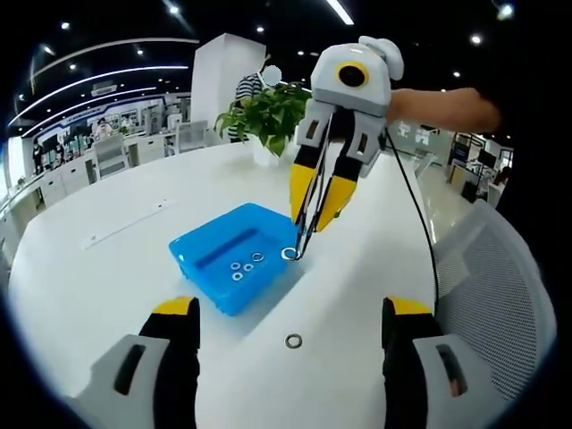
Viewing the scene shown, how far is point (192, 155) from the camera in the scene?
884 millimetres

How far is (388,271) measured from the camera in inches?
10.89

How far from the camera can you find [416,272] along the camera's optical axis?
0.273 meters

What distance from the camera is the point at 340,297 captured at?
0.232m

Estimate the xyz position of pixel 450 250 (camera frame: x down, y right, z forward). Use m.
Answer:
(0.076, 0.345, 0.296)

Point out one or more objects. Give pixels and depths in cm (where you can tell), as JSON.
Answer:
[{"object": "tweezers", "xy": [305, 217], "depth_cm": 14.9}, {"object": "washer", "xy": [289, 254]}]

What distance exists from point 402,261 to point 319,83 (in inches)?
12.39

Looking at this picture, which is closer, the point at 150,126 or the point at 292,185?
the point at 292,185

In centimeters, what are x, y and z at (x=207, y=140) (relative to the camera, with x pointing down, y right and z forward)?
(-109.5, -120.4, 242.3)

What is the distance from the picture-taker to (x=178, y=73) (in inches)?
129.57

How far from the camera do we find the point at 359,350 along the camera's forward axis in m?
0.161

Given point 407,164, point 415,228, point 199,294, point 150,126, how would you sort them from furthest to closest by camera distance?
point 150,126, point 407,164, point 415,228, point 199,294

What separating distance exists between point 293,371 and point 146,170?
0.901m

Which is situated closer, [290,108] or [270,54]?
[290,108]

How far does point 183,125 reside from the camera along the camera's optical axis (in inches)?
78.51

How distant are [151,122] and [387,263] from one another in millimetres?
3432

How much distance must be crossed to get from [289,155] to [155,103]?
5.277 m

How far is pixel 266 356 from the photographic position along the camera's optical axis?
154mm
